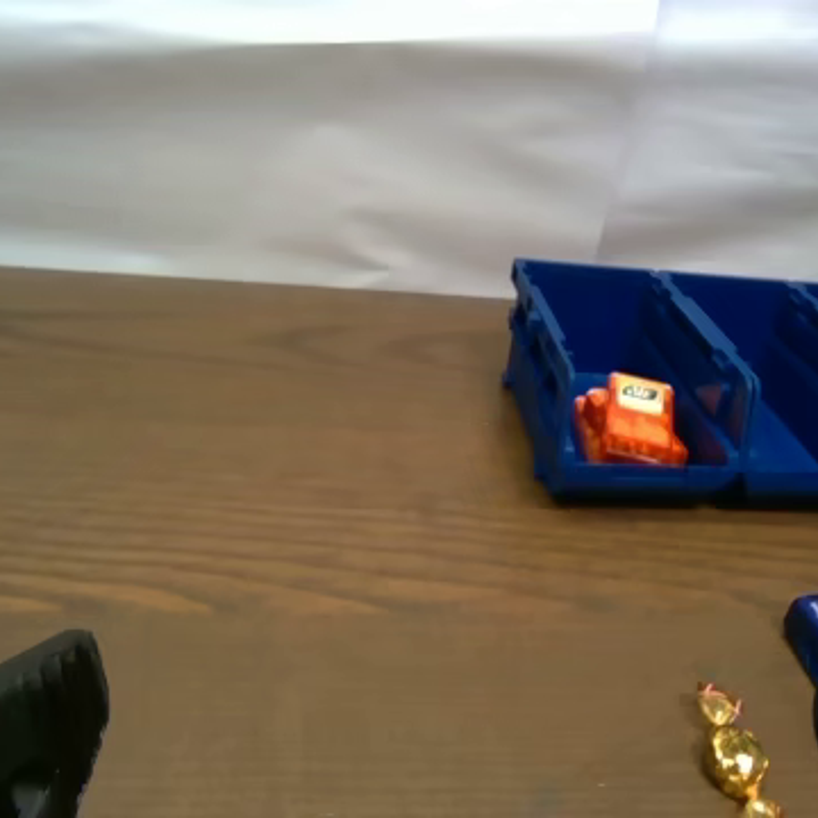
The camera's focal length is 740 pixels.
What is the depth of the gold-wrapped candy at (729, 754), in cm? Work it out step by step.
Actual size ≈ 2.2 cm
Edge pixels: (704, 767), (757, 741)
Size in pixels = √((757 - 704)² + (767 - 741)²) = 59 px
Depth = focal length · actual size / size in pixels = 740 · 2.2 / 59 = 27.6 cm
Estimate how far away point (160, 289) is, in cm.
57.4
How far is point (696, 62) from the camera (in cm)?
53.0
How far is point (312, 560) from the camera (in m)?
0.346
